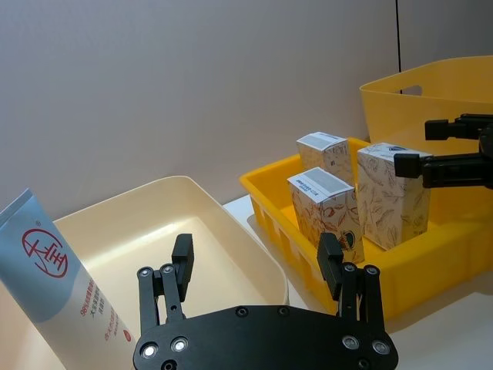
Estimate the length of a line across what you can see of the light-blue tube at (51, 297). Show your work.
Actual span ≈ 5.3 cm
Edges: (26, 315), (87, 272)
Apparent span = √((87 - 26)² + (315 - 272)²) = 75 px
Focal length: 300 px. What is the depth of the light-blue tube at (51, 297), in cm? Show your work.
Depth = focal length · actual span / apparent span = 300 · 5.3 / 75 = 21.2 cm
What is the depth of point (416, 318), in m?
0.243
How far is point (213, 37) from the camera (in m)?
0.427
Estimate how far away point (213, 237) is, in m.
0.408
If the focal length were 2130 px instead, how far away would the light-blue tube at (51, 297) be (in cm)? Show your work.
Depth = focal length · actual span / apparent span = 2130 · 5.3 / 75 = 150.5 cm
